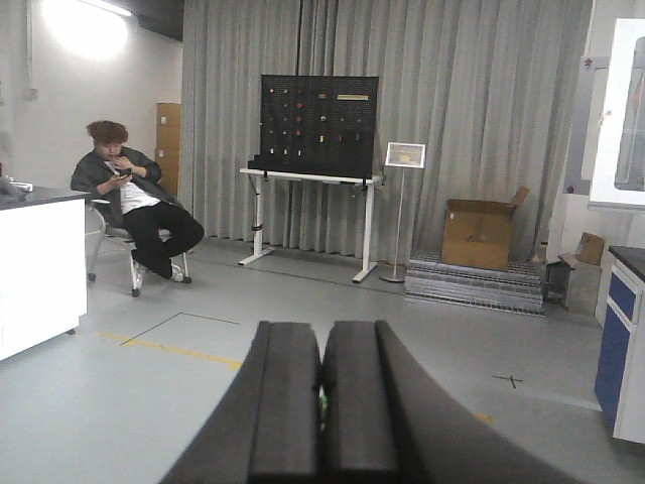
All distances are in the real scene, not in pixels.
**Question:** how far between the point at [568, 51] and the point at [328, 415]
**Answer:** I get 450 cm.

**Question:** Estimate the real-world distance between the point at [505, 260] and the point at [299, 120].
**Answer:** They're about 193 cm apart.

**Question:** Let me know the depth of the point at [568, 51].
**Answer:** Estimated at 390 cm.

**Question:** Next: depth of the point at [505, 260] minus depth of the point at [328, 415].
**Answer:** My estimate is 370 cm.

**Question:** please estimate depth for the point at [308, 262]
**Answer:** Close to 450 cm.

